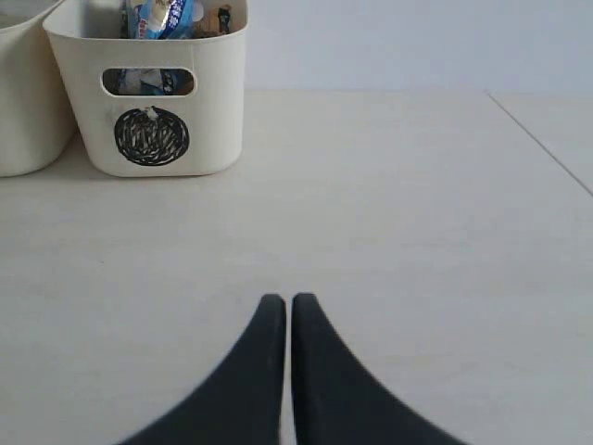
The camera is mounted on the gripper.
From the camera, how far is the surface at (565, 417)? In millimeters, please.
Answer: 275mm
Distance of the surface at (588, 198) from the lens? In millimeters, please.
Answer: 464mm
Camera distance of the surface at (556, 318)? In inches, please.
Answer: 13.3in
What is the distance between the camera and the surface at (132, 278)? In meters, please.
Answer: 0.354m
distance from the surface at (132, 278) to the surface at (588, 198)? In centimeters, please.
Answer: 44.0cm
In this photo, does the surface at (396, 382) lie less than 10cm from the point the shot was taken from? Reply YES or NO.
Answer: NO
